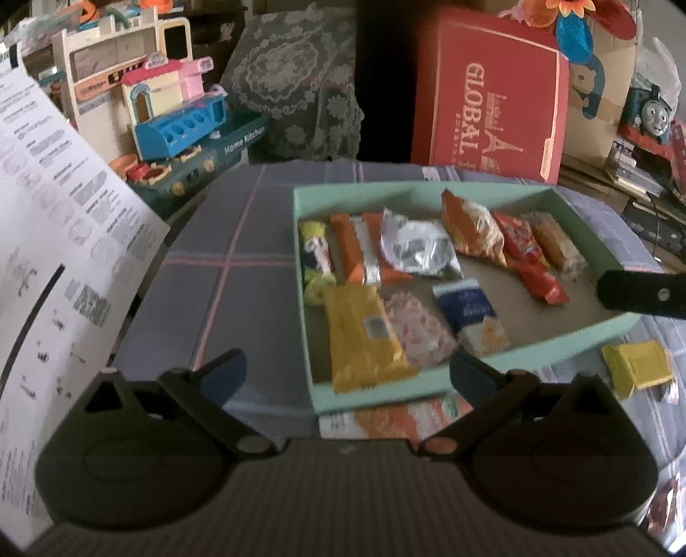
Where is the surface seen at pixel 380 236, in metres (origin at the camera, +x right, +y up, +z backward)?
(0.037, 0.040, -0.342)

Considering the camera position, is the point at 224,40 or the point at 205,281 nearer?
the point at 205,281

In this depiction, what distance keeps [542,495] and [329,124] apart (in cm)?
97.8

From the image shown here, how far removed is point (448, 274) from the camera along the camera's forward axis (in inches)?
12.65

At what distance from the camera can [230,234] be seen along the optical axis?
0.382 meters

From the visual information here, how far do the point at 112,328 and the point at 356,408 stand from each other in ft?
1.087

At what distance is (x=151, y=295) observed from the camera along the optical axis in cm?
30.5

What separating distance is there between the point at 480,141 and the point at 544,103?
0.181m

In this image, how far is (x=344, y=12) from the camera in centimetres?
75.7

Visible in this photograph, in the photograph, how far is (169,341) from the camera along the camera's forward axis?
10.48 inches

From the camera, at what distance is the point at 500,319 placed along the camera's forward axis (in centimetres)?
29.4

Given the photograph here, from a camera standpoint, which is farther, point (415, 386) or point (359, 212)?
point (359, 212)

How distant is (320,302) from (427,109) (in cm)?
49.4

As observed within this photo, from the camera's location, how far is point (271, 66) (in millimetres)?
850

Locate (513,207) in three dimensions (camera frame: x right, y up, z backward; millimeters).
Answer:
(241, 95, -406)

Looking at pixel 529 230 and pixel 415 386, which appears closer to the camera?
pixel 415 386

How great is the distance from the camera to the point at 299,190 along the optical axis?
1.155ft

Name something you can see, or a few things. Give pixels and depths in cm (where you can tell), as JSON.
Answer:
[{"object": "long yellow packet", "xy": [364, 343], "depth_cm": 21.1}, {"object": "narrow orange bar", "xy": [351, 253], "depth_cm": 32.6}, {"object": "mint-green tray", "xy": [300, 239]}, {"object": "orange-and-white packet", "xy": [407, 420], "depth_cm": 20.6}, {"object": "plaid-covered counter", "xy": [240, 274], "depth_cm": 33.4}]
